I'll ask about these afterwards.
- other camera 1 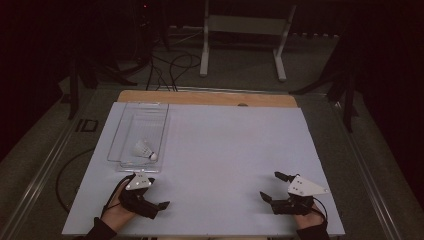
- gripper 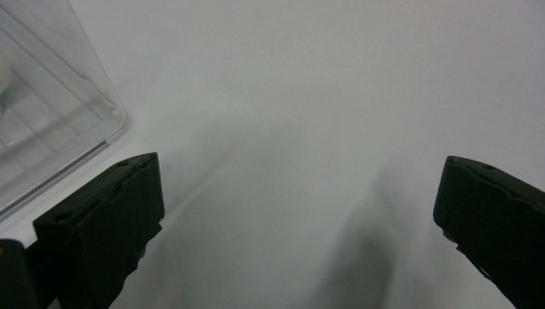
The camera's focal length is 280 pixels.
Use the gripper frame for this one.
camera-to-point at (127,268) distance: 6.8 cm
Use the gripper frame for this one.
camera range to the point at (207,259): 9.9 cm
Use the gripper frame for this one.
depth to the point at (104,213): 6.1 cm
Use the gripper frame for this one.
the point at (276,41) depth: 15.9 cm
